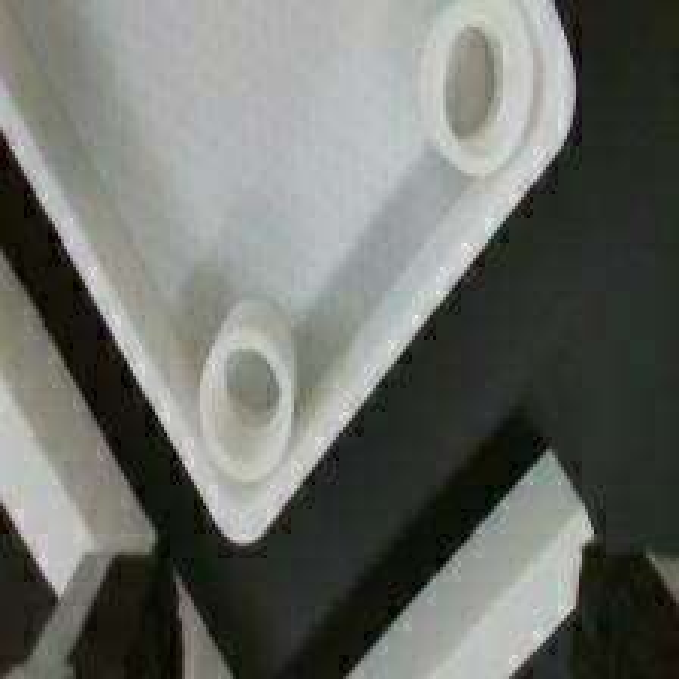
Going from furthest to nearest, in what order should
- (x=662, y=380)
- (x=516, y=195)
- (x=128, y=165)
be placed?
(x=662, y=380)
(x=128, y=165)
(x=516, y=195)

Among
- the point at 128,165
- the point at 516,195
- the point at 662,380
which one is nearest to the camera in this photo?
the point at 516,195

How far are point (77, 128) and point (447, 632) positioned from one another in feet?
0.591

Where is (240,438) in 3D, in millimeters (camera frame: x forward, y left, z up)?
(180, 39, -22)

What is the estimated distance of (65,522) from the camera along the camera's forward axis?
175mm

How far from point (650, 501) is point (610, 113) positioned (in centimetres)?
10.0

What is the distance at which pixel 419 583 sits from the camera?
8.49 inches

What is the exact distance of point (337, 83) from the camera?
17.9 cm

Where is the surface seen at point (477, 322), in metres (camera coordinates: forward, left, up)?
(0.197, -0.055, 0.003)

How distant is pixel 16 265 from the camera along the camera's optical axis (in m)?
0.185

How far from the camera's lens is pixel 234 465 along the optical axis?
6.66 inches

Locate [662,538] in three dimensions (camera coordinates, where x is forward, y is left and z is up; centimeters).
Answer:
(21.8, -14.5, -5.2)

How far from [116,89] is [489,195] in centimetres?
13.5

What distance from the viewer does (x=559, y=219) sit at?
0.193 m

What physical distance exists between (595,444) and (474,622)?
0.071 m

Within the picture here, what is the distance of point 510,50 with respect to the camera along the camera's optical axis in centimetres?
15.8

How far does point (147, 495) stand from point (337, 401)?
0.093 metres

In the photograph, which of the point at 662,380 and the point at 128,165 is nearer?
the point at 128,165

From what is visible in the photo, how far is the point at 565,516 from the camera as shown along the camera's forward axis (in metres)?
0.187

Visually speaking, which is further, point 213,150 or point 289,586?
point 289,586

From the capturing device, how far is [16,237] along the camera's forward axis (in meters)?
0.184

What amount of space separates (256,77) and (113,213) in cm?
6.2

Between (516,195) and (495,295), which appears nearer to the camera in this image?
(516,195)
